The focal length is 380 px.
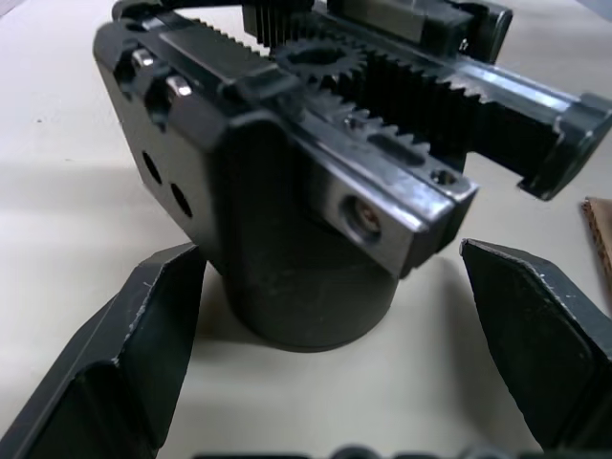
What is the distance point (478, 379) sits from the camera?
0.280 ft

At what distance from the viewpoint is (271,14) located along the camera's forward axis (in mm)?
74

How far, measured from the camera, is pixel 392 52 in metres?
0.061

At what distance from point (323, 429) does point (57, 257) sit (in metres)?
0.085

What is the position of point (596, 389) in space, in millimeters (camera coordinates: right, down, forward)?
(45, 25, 58)

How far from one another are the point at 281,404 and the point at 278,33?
0.250 ft

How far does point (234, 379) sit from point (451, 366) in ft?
0.164

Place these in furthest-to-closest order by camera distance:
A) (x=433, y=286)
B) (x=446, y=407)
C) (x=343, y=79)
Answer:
(x=433, y=286), (x=446, y=407), (x=343, y=79)

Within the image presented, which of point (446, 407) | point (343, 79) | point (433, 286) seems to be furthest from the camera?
point (433, 286)

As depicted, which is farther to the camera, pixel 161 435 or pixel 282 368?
pixel 282 368

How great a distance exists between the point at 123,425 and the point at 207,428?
2.1cm

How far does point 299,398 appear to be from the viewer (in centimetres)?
8.1

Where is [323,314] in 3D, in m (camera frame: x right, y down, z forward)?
(0.004, 0.018, 0.080)

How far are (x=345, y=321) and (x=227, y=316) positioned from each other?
0.031 meters

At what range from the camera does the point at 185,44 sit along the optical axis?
6.2 centimetres

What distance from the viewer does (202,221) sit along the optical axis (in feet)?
0.201

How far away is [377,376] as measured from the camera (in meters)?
0.085

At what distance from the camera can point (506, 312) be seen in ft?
0.259

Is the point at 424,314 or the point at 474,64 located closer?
the point at 474,64

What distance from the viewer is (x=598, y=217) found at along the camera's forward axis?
0.388ft

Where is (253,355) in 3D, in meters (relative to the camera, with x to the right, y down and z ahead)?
(-0.012, 0.030, 0.089)

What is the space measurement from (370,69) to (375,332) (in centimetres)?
6.1
